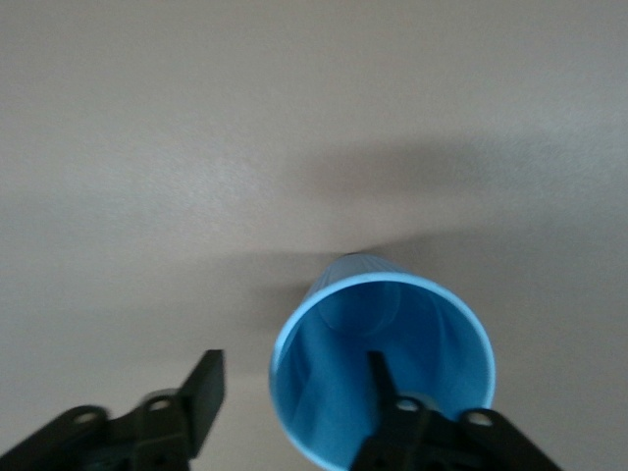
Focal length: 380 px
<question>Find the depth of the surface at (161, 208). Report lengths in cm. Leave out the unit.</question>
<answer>23</answer>
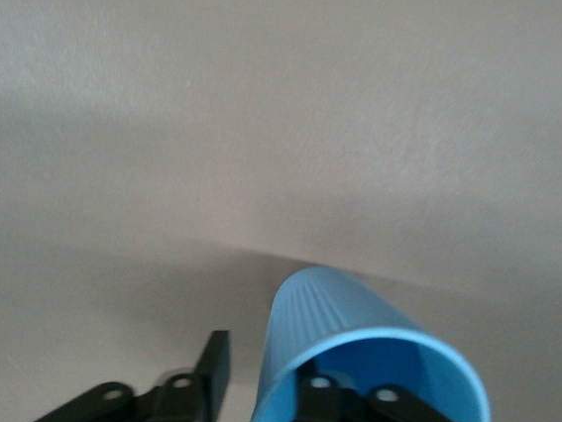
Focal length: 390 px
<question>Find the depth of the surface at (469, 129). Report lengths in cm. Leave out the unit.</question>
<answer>21</answer>
